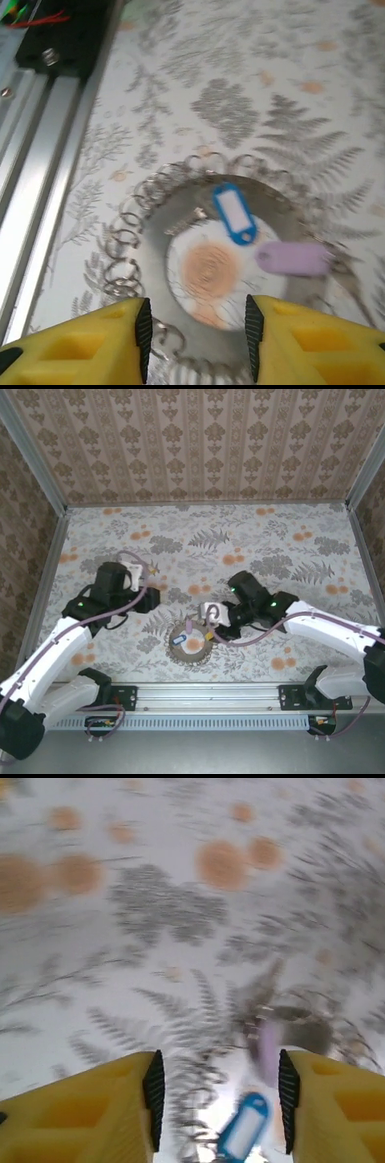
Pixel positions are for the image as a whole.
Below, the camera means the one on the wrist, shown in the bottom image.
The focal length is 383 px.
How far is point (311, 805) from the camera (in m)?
0.347
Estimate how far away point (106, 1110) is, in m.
0.068
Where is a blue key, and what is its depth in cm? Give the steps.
Location: (243, 1127)
Endpoints: (230, 1120), (261, 1139)
Size in pixels = √((261 − 230)² + (1139 − 1120)²) = 36 px
True size ≈ 2.5 cm
Distance from the camera = focal length × true size / size in pixels = 383 × 2.5 / 36 = 26.6 cm
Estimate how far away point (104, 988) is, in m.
0.241
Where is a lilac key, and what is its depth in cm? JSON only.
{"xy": [269, 1045], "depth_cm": 27.5}
